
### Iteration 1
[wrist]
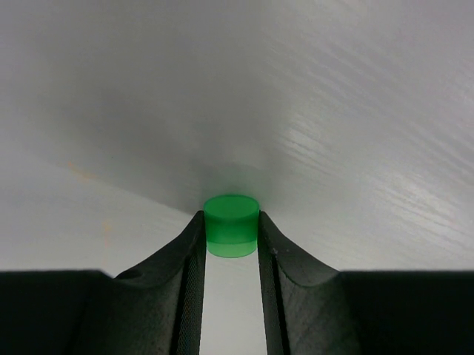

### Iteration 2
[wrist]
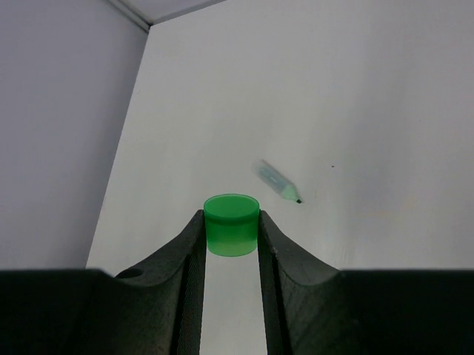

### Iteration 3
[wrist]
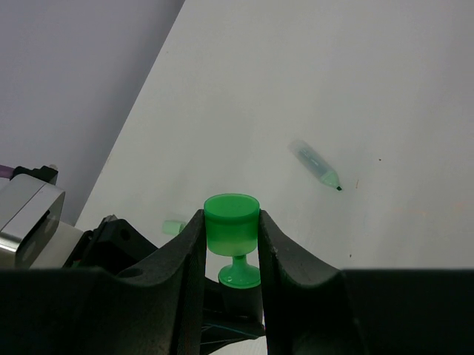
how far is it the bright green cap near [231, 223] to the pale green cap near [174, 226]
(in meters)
0.372 metres
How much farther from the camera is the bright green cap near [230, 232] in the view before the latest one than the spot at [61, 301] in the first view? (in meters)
0.098 metres
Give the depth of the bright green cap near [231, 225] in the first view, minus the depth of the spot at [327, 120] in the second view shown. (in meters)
-0.294 metres
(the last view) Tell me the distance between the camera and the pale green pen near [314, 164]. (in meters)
0.425 metres
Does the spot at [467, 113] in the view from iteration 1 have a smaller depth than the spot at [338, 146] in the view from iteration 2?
yes
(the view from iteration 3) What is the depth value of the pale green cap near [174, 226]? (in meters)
0.488 metres
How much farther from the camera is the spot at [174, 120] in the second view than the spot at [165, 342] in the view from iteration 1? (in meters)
0.557 metres
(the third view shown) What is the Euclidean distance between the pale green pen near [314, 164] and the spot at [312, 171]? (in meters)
0.010 metres
